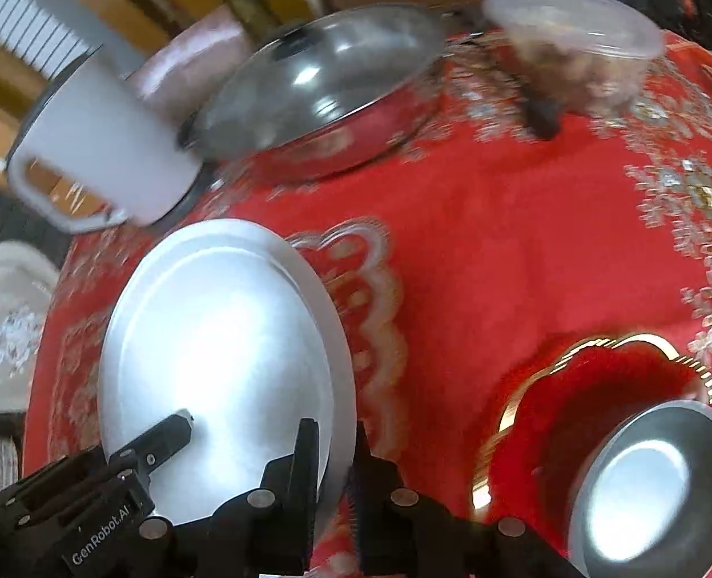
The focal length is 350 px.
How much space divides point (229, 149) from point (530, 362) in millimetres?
310

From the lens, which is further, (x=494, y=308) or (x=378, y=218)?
(x=378, y=218)

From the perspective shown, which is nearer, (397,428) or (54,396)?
(397,428)

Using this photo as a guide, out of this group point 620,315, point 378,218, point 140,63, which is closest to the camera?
point 620,315

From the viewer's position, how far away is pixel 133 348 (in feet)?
0.519

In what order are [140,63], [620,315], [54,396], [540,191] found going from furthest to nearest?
[140,63], [54,396], [540,191], [620,315]

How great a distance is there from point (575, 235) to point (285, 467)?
225 millimetres

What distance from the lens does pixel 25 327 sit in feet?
2.103

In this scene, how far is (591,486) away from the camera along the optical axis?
10.8 cm

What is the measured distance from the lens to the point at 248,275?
15.7 cm

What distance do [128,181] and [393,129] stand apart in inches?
11.71

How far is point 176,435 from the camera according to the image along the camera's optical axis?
14.7 centimetres

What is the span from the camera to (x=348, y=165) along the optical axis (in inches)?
11.17

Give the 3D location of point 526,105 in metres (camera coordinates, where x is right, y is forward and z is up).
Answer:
(0.142, 0.239, 0.156)

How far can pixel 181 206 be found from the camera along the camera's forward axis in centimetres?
39.0

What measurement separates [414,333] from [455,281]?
0.145 feet

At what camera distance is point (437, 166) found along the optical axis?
273 millimetres

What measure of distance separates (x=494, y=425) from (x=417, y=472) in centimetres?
5.7

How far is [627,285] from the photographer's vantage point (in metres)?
0.178

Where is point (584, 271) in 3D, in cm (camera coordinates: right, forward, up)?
(14.8, 19.3, 1.6)

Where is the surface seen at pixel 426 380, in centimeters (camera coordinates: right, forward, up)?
(4.3, 20.5, -5.4)

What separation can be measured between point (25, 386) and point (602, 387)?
1.196m

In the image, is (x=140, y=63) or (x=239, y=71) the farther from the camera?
(x=140, y=63)
